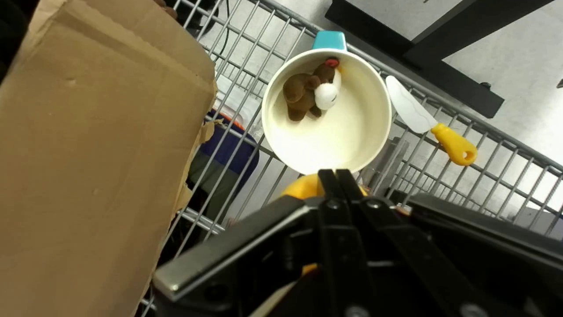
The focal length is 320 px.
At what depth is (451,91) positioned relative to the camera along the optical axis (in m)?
1.001

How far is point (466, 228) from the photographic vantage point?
11.2 cm

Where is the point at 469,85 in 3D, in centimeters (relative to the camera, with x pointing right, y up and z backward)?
(58.1, 22.4, -99.2)

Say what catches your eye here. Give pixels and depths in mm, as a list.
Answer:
- grey floor (521,65): 1082 mm

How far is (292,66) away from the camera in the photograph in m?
0.314

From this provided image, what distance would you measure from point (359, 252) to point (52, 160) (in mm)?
187

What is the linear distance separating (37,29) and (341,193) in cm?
16.3

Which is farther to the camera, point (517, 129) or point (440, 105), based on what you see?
point (517, 129)

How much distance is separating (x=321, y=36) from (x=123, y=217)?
0.256 m

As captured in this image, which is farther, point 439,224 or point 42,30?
point 42,30

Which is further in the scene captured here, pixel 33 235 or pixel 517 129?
pixel 517 129

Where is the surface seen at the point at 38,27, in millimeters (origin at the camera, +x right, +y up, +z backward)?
(-116, 62, -154)

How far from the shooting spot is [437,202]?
12.8 cm

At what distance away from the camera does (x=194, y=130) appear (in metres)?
0.347

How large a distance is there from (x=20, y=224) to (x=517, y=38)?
1373 millimetres

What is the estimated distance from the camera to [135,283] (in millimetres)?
356

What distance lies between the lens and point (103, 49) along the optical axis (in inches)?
7.58

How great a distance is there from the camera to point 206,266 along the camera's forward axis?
9.4 cm
